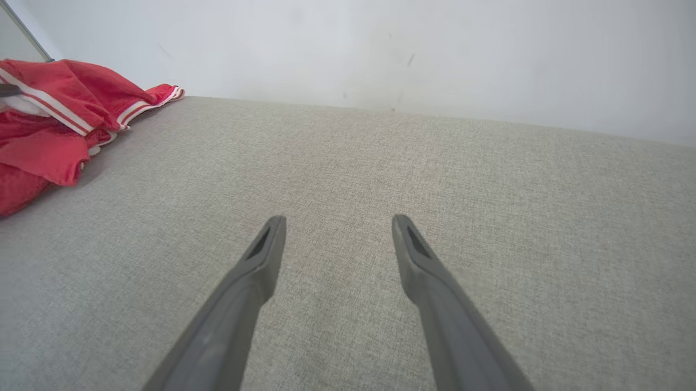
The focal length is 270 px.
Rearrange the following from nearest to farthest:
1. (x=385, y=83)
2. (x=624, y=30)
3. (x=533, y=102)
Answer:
(x=624, y=30)
(x=533, y=102)
(x=385, y=83)

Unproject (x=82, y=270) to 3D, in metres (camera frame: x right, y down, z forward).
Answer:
(-0.200, 0.058, 0.192)

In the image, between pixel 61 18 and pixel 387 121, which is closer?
pixel 387 121

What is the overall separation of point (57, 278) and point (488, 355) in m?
0.29

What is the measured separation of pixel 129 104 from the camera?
0.36 meters

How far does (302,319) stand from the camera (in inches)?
5.76

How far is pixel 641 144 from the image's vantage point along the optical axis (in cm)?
22.3

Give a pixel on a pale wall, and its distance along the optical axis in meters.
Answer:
(380, 49), 0.416 meters

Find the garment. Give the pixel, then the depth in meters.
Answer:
(49, 125), 0.278 meters

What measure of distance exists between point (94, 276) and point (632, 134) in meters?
0.62

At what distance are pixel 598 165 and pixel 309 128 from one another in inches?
10.14

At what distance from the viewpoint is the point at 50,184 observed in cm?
27.4

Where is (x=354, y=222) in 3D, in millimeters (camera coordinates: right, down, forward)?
(5, 20, 186)

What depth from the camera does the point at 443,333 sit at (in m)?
0.07

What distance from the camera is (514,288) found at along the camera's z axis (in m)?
0.14

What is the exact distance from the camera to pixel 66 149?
10.97 inches

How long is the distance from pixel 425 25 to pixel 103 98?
0.44m

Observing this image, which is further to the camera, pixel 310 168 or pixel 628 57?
pixel 628 57

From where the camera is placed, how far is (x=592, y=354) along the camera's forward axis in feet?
0.38
